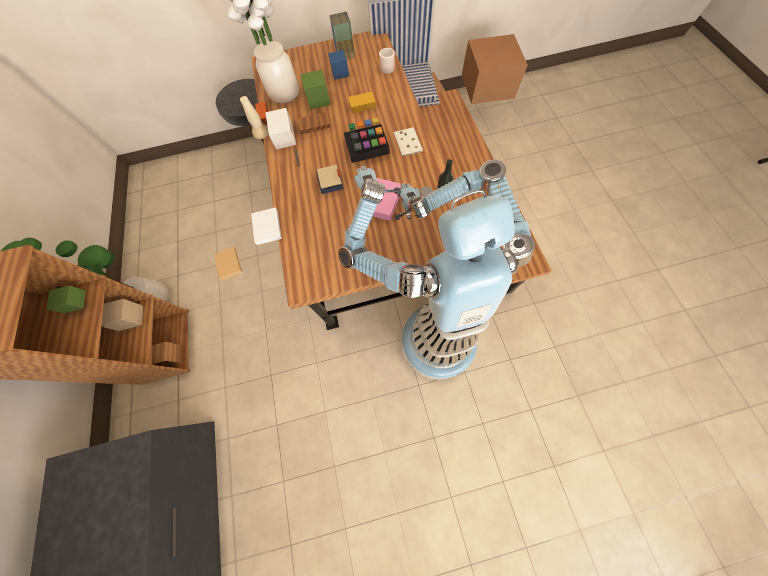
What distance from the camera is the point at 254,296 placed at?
2184 millimetres

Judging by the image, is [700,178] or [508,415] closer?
[508,415]

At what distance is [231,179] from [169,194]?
1.837ft

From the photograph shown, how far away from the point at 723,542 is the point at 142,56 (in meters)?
4.655

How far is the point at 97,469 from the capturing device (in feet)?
4.441

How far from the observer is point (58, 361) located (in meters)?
1.269

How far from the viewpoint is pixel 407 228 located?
1439 mm

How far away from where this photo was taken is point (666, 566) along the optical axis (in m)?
1.528

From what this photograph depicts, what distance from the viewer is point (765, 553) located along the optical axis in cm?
152.6

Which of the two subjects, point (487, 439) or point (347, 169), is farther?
point (487, 439)

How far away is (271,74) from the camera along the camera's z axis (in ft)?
5.350

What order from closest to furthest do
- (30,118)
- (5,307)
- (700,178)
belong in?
(5,307), (30,118), (700,178)

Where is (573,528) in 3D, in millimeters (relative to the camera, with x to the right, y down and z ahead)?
(1057, 1342, 1603)

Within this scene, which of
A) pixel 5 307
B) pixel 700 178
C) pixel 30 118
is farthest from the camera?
pixel 700 178

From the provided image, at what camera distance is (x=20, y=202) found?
68.41 inches

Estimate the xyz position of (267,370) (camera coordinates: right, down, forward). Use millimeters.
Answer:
(-806, 570, 1986)

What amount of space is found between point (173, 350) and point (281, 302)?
76.8 cm

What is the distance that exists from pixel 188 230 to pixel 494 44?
2827mm

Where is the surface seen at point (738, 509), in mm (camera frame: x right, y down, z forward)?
(1970, 1231, 1596)

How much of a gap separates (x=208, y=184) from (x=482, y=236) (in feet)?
8.903

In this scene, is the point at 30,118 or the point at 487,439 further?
the point at 30,118

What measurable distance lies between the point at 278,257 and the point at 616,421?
8.425ft

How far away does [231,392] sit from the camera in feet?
6.388
